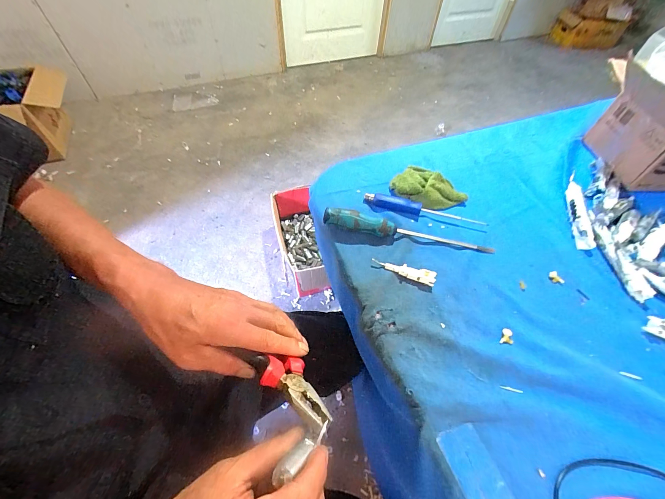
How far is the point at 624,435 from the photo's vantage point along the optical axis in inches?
11.46

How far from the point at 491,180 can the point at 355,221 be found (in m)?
0.288

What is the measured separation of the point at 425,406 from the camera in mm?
300

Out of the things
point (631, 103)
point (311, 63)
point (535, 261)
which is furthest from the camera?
point (311, 63)

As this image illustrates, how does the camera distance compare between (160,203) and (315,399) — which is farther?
(160,203)

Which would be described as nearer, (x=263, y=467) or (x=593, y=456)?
(x=263, y=467)

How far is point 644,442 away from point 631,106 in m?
0.532

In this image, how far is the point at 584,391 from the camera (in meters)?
0.312

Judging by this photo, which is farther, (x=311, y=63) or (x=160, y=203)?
(x=311, y=63)

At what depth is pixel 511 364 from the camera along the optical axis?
0.327m

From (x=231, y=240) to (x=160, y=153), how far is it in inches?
29.67

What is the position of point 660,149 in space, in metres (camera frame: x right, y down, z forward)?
(0.517, -0.157, 0.454)

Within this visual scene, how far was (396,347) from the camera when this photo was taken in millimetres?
340

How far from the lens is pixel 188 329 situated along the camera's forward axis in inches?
10.23

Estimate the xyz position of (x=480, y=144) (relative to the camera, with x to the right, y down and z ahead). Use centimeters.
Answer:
(29.5, -20.9, 57.4)

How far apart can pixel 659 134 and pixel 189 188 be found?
1.556m

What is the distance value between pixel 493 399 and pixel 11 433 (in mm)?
402

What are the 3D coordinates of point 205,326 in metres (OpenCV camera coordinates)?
(-0.115, 0.070, 0.261)

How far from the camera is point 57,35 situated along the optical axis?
1.563 metres

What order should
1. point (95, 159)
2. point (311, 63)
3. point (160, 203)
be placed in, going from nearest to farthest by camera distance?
point (160, 203) < point (95, 159) < point (311, 63)

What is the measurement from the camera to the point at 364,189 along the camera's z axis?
50.1cm

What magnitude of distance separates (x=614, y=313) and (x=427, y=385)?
0.898 feet

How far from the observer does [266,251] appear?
1201 mm
